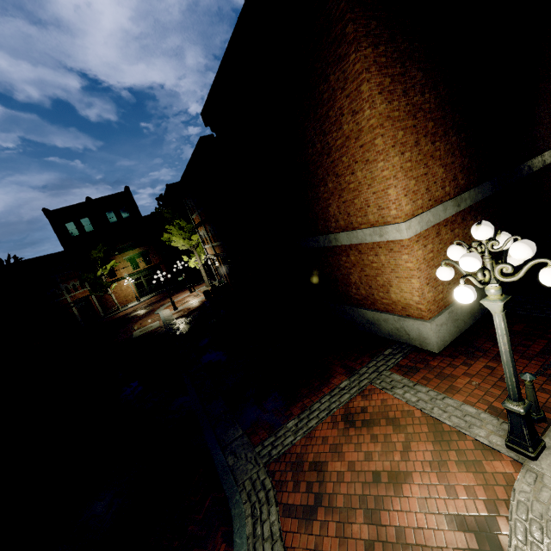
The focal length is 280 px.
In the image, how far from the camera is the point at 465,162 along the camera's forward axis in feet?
24.6

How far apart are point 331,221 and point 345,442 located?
6.02 meters

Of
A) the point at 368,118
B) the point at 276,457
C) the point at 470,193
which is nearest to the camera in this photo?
the point at 276,457

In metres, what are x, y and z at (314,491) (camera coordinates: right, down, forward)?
(0.70, 3.83, 4.89)

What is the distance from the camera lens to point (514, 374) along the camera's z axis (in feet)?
13.1

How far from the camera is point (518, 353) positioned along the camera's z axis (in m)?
6.20

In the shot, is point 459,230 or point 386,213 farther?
point 459,230

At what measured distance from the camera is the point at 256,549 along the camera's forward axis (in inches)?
172

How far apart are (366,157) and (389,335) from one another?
520 cm

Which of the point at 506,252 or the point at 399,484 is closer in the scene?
the point at 506,252

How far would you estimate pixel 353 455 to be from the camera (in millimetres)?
5238

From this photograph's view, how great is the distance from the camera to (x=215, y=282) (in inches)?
1195

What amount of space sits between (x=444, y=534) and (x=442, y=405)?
2274 mm

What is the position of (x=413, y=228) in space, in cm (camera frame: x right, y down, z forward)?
(329, -112, 656)

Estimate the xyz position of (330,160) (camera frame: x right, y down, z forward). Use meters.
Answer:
(1.54, -3.23, 7.75)

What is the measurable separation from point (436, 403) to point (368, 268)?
12.6ft

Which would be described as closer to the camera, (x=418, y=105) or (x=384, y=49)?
(x=384, y=49)

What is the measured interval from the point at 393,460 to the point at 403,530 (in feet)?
3.41

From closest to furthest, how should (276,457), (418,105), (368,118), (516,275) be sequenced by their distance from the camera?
(516,275), (276,457), (368,118), (418,105)

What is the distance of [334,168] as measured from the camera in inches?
304

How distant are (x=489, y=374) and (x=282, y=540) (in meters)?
5.20

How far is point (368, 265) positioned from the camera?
8.14 meters

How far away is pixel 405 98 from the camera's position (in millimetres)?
6418
